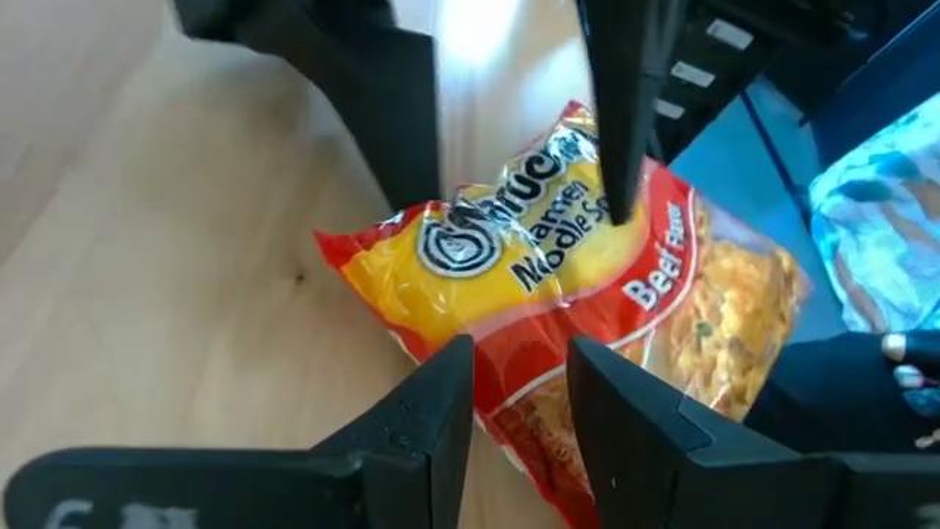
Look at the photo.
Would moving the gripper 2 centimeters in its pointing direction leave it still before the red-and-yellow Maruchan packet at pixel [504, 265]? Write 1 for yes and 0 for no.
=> 1
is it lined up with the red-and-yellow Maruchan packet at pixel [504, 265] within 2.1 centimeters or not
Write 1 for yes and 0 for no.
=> 1
